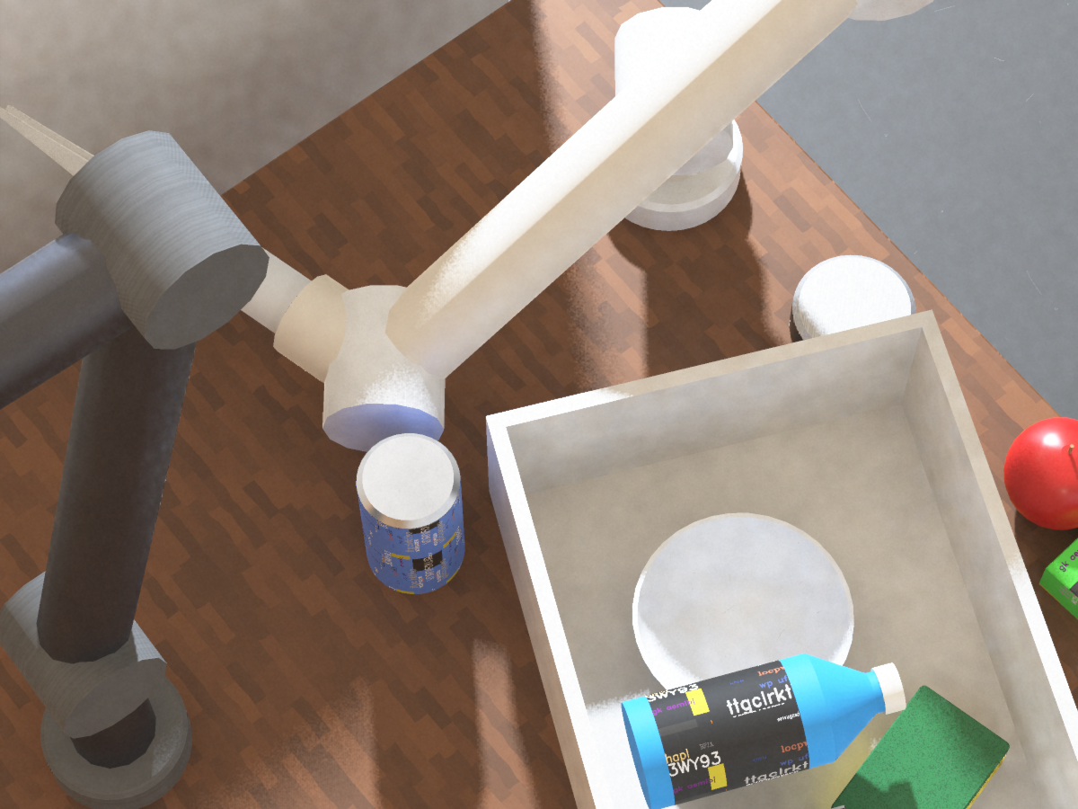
Let me know the depth of pixel (154, 99). Report lengths in metres.
It's 2.11 meters away.
Work out how far the bowl seen at (738, 600) is from the bottle seen at (752, 725). Report lengths in metres.
I get 0.16 meters.
How far does the bowl seen at (738, 600) lie from the point of view of this shot in metres?
Estimated at 1.87 meters.
is pixel (891, 221) behind the can seen at (411, 512) depth-wise
True or false?
true
Where along the depth axis is the bottle seen at (752, 725), counting from the camera in metres?
1.72 meters.
is the camera less than 1 meter away from pixel (639, 120)
True or false?
false
Is pixel (905, 594) less than 4.4 meters from the camera? True or false?
true
